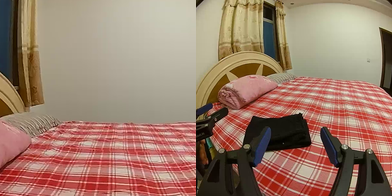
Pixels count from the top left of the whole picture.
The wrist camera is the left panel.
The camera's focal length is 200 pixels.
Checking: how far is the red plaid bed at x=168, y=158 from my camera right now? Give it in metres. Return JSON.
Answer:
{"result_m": 0.8}
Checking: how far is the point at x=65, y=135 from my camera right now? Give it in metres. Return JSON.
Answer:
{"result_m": 1.2}
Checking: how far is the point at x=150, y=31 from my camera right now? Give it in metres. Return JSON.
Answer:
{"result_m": 2.4}
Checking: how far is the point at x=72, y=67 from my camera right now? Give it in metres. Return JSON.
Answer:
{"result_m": 2.4}
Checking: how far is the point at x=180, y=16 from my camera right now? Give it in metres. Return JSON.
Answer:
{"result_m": 2.3}
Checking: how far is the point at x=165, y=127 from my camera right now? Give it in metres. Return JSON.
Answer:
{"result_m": 1.5}
